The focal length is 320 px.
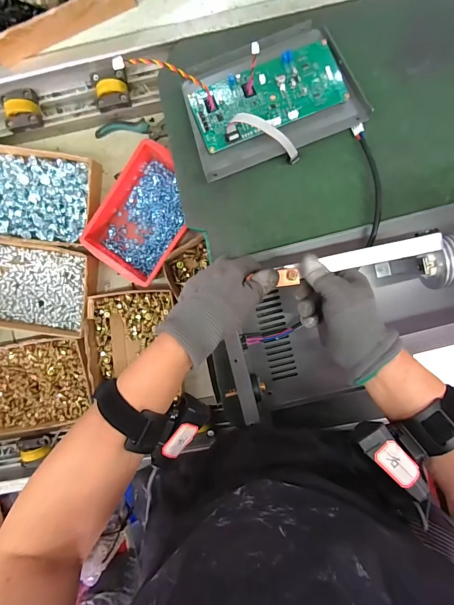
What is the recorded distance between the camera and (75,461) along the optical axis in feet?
0.82

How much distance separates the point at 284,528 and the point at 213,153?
41.7 cm

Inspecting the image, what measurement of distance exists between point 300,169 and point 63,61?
1.273ft

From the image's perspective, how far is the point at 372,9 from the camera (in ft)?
1.47

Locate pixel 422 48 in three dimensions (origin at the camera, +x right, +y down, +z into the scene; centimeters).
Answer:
(26.9, -35.1, 44.5)

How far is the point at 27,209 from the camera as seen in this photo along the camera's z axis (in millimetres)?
552

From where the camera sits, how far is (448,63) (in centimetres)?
44.3

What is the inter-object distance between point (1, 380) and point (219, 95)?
1.972 feet

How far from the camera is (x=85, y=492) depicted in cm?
24.7

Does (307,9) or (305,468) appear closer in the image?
(305,468)

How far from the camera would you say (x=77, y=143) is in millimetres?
563

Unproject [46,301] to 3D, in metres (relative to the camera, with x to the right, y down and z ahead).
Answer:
(-0.326, -0.001, 0.582)

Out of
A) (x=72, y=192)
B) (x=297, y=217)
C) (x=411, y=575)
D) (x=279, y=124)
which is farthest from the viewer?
(x=72, y=192)

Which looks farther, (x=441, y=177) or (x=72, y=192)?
(x=72, y=192)

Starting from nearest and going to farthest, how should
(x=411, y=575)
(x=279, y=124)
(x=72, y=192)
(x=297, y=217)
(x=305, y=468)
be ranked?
(x=411, y=575) < (x=305, y=468) < (x=279, y=124) < (x=297, y=217) < (x=72, y=192)

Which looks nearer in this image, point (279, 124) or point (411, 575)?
point (411, 575)

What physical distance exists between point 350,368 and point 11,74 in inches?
24.75

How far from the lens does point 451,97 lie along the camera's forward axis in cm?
44.8

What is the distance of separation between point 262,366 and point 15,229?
475mm

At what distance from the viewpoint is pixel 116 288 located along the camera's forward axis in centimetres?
58.6

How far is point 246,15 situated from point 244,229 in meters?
0.30

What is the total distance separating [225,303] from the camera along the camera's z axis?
30.1 cm

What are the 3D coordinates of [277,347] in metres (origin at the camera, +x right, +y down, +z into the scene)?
(0.076, 0.069, 0.490)
